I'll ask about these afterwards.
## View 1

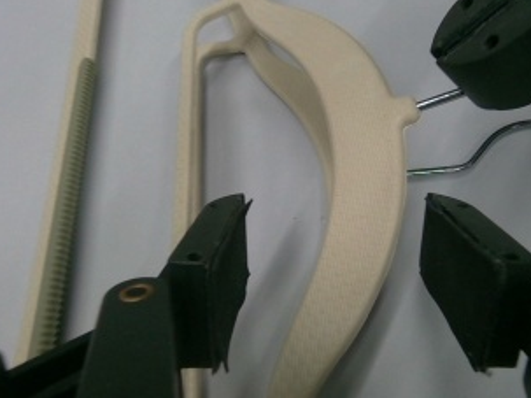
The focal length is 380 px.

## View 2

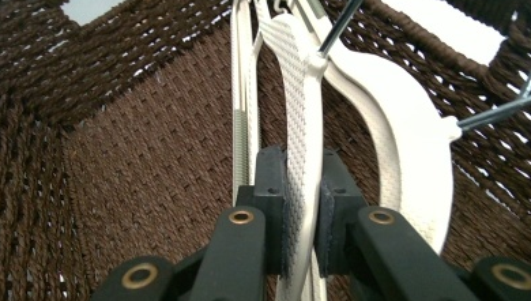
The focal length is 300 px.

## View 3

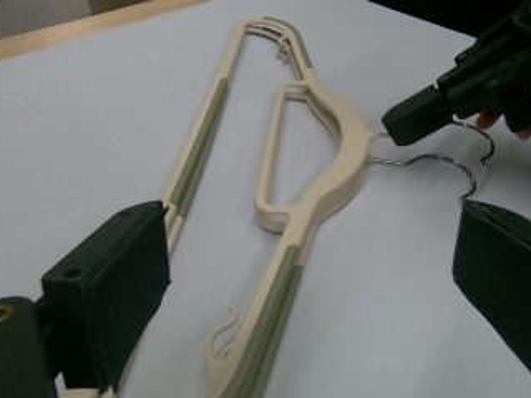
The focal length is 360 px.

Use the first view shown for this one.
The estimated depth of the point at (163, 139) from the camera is 160 millimetres.
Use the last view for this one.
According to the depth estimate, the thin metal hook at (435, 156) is 271 millimetres from the camera.
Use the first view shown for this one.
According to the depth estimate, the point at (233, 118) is 158 millimetres from the camera.
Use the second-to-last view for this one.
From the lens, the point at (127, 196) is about 242 millimetres away.
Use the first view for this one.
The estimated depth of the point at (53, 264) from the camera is 142 millimetres.
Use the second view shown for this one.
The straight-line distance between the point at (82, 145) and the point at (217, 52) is 154 millimetres.
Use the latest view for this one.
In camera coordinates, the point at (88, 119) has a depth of 280 millimetres.
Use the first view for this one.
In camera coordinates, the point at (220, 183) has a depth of 147 millimetres.
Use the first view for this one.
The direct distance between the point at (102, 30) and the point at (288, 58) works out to 98 millimetres.
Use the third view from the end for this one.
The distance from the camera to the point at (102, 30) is 195 millimetres.
